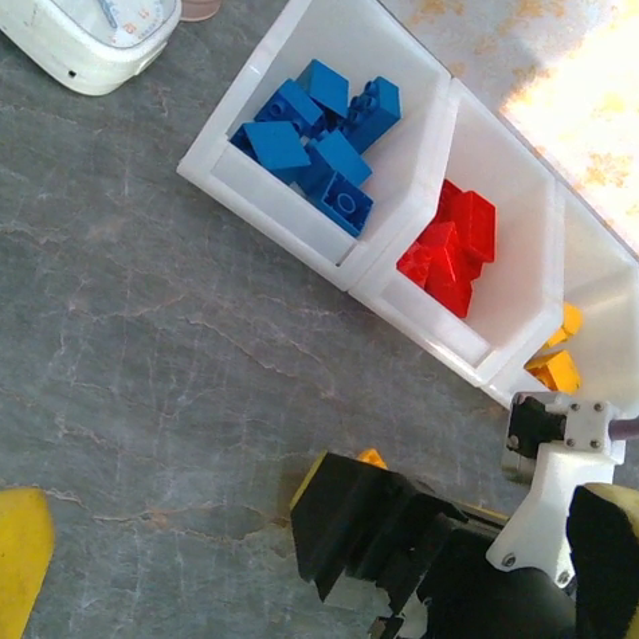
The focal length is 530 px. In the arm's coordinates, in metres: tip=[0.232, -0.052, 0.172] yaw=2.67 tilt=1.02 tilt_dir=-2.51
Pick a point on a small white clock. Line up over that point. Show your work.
Small white clock: pixel (93, 42)
Spot straight below the gripper: (74, 535)
Offset right in the picture: about -0.037 m (as if seen from straight overhead; perspective puts the point's pixel right of the landing spot)
Offset up in the picture: about 0.222 m
Picture right, in the arm's axes = (cos(yaw), sin(yaw)) = (cos(2.67), sin(2.67)) = (-0.891, 0.454)
Picture up, in the arm's axes = (-sin(yaw), cos(yaw)) = (-0.454, -0.891)
Move = offset right * picture right + offset up * picture up = -0.037 * (-0.891, 0.454) + 0.222 * (-0.454, -0.891) = (-0.068, -0.215) m
Goal = tip + move = (0.232, -0.052) + (-0.068, -0.215) = (0.164, -0.267) m
Distance to move = sqrt((-0.068)^2 + (-0.215)^2) = 0.225 m
Lined up already (within 0.02 m)? 0.225 >= 0.02, so no
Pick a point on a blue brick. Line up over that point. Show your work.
Blue brick: pixel (376, 109)
Spot straight below the gripper: (74, 535)
Offset right in the picture: about 0.145 m
Offset up in the picture: about 0.275 m
Picture right, in the arm's axes = (cos(yaw), sin(yaw)) = (cos(2.67), sin(2.67)) = (-0.891, 0.454)
Picture up, in the arm's axes = (-sin(yaw), cos(yaw)) = (-0.454, -0.891)
Move = offset right * picture right + offset up * picture up = 0.145 * (-0.891, 0.454) + 0.275 * (-0.454, -0.891) = (-0.254, -0.179) m
Goal = tip + move = (0.232, -0.052) + (-0.254, -0.179) = (-0.022, -0.231) m
Distance to move = sqrt((-0.254)^2 + (-0.179)^2) = 0.311 m
Lined up already (within 0.02 m)? 0.311 >= 0.02, so no
